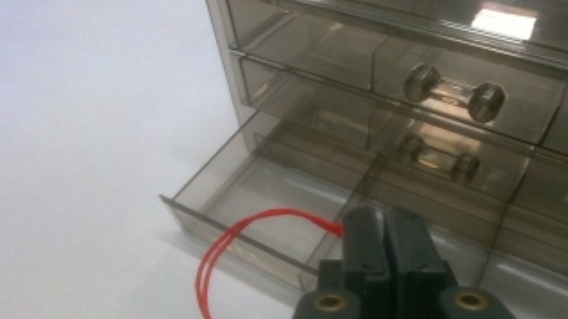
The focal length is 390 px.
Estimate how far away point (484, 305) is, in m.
0.07
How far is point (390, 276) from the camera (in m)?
0.08
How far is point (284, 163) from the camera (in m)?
0.23
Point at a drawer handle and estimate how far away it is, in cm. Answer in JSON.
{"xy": [480, 100], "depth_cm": 13.9}
